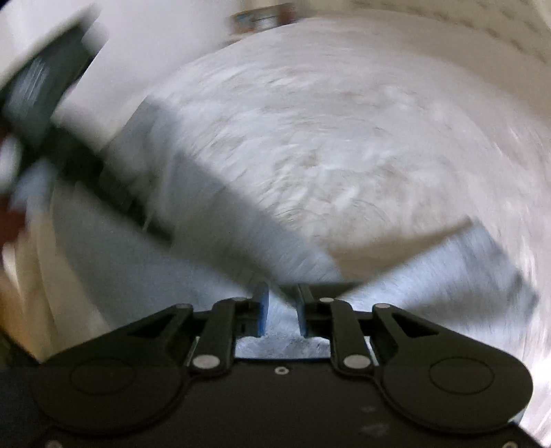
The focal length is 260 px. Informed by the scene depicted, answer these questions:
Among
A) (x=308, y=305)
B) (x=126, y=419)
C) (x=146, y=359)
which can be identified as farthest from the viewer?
(x=308, y=305)

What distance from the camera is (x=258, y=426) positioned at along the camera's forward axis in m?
0.04

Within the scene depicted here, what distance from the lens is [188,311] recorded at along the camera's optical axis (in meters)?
0.08

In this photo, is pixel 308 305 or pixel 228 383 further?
pixel 308 305

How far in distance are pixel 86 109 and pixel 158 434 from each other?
64.17 inches

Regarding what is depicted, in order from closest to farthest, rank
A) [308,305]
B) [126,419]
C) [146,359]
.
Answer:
[126,419], [146,359], [308,305]

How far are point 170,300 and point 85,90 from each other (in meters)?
1.48

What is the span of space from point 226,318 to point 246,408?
0.04m

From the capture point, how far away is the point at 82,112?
1.00m

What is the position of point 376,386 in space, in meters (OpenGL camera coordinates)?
(0.022, -0.035, -0.048)

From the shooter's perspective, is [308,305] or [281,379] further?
[308,305]

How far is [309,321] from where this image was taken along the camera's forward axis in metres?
0.10

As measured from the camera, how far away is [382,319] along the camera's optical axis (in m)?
0.08

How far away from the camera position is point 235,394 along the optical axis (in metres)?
0.05

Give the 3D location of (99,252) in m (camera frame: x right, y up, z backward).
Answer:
(-0.231, -0.026, -0.266)

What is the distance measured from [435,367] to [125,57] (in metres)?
1.68

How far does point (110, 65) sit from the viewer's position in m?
0.96

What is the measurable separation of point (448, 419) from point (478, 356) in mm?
27

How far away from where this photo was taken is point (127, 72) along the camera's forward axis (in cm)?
107.3

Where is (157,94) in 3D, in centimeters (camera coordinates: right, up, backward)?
(-35.4, 39.1, -59.4)

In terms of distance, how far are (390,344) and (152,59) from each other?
5.599ft

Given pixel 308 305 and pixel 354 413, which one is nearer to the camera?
pixel 354 413

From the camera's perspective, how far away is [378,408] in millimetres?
41
